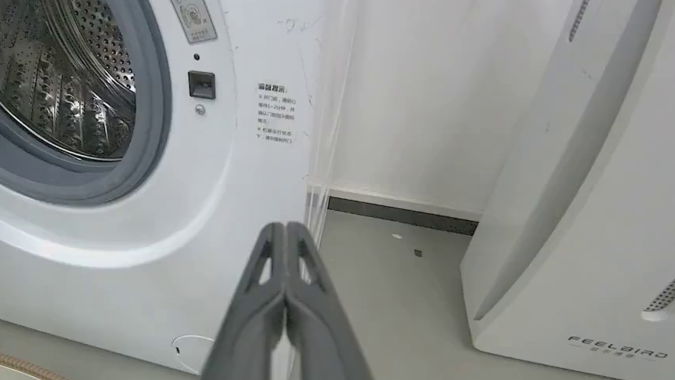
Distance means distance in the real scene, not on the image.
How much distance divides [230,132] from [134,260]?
220mm

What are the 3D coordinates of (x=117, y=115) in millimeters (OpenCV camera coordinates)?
(-412, -141, 676)

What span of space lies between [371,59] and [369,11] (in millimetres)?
85

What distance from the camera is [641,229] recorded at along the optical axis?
0.507 m

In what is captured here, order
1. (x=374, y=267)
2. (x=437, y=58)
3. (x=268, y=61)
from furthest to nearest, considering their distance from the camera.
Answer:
(x=374, y=267) → (x=437, y=58) → (x=268, y=61)

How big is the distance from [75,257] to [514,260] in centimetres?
62.7

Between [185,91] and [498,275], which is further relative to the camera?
[498,275]

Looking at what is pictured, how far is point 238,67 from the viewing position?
0.286 meters

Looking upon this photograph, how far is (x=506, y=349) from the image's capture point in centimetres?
68.9

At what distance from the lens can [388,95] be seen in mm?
819

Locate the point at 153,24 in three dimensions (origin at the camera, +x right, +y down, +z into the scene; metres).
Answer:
(-0.147, -0.134, 0.298)

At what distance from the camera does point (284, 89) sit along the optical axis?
0.960 feet

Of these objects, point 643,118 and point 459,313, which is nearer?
point 643,118

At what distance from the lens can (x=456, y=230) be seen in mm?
967

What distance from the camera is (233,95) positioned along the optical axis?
29.9 cm

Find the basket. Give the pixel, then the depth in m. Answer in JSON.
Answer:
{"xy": [5, 362], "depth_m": 0.401}

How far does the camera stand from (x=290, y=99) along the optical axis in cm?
29.6

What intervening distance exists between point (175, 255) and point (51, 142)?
0.885ft
